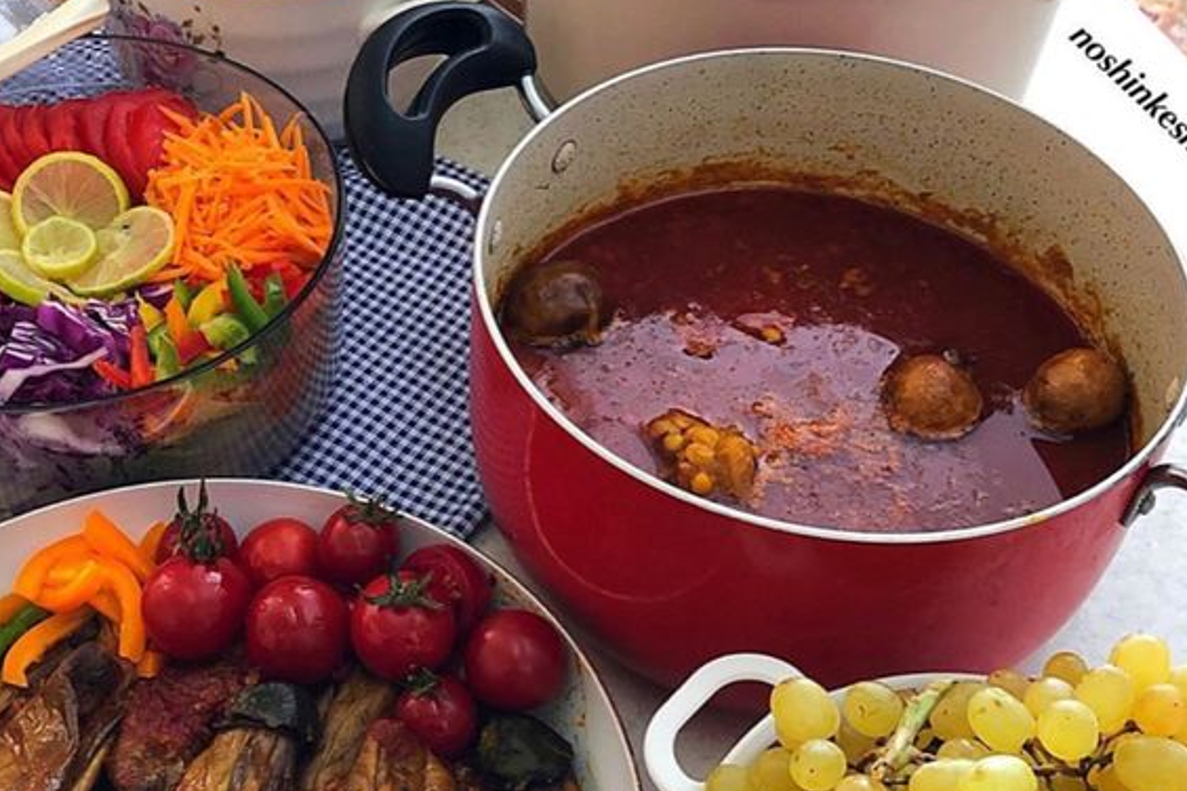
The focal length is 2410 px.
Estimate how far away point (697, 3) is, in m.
0.94
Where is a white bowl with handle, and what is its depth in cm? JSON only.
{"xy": [278, 13], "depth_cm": 98.3}
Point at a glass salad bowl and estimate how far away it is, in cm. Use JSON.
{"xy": [118, 419], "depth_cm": 87.9}
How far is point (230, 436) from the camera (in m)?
0.92
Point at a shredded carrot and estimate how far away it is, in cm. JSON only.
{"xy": [240, 194], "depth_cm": 94.2}
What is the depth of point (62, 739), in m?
0.81
